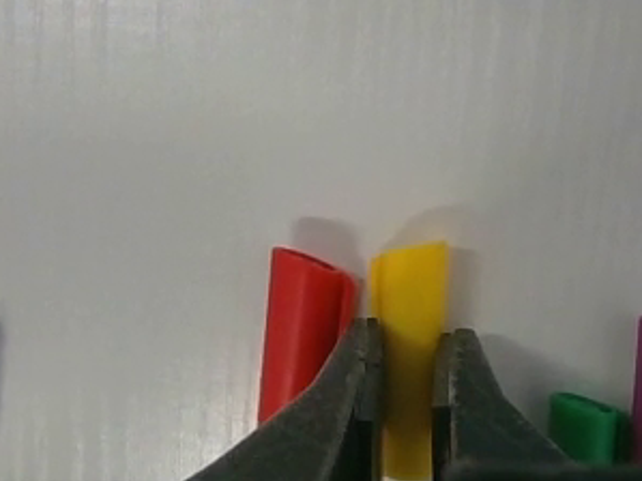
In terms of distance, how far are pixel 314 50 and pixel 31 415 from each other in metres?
0.088

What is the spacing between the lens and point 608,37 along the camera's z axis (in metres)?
0.139

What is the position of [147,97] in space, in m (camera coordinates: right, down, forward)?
(-0.031, -0.026, 0.158)

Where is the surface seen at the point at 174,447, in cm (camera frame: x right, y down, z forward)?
(-2.7, 3.9, 16.5)

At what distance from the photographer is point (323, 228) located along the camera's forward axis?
0.504 ft

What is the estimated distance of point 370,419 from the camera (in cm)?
11.3

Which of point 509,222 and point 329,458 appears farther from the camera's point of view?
point 509,222

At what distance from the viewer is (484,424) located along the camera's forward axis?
0.313ft

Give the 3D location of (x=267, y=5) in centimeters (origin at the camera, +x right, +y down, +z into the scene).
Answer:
(-0.9, -4.1, 15.1)

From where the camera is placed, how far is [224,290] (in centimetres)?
15.9

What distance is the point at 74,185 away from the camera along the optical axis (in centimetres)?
16.3

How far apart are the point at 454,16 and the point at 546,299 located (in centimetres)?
5.2

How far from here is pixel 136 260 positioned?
0.162 meters

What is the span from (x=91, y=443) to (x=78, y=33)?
0.250 ft

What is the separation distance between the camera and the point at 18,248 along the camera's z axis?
0.167m

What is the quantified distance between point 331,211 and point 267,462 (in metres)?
0.071

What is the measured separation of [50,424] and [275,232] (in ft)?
0.189

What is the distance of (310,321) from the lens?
148mm

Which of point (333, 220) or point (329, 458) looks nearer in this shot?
point (329, 458)

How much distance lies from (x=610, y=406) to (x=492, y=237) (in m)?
0.037

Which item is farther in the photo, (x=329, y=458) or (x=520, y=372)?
(x=520, y=372)
